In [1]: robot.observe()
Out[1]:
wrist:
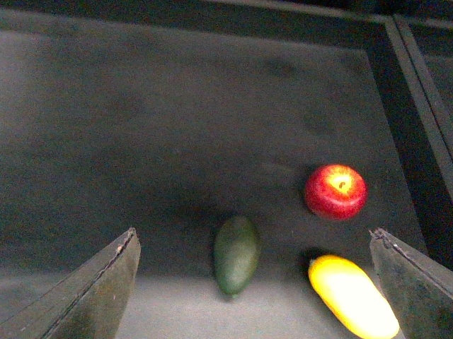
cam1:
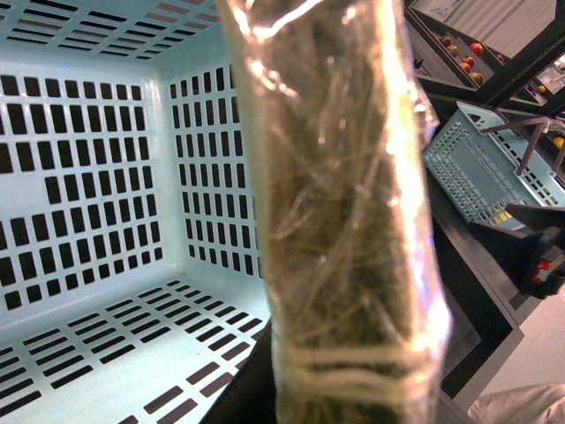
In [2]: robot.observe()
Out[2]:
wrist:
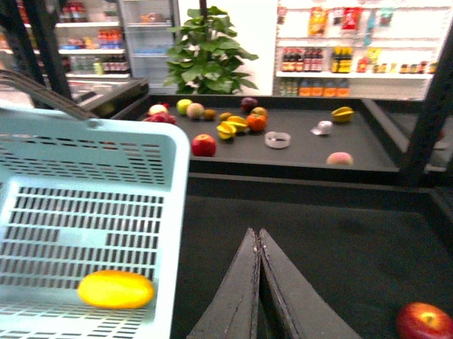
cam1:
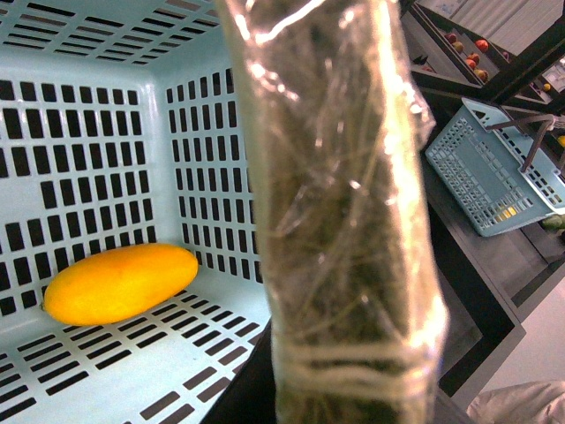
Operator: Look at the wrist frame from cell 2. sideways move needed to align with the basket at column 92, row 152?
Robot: Seen from the wrist camera, the basket at column 92, row 152 is offset from the fingertips by 21.0 centimeters left.
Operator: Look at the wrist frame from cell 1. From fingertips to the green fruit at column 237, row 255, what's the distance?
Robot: The Euclidean distance from the gripper fingertips to the green fruit at column 237, row 255 is 23.5 centimeters.
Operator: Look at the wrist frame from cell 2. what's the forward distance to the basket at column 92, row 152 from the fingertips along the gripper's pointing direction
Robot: Measured along the approach axis, the fingertips are short of the basket at column 92, row 152 by 30.2 centimeters.
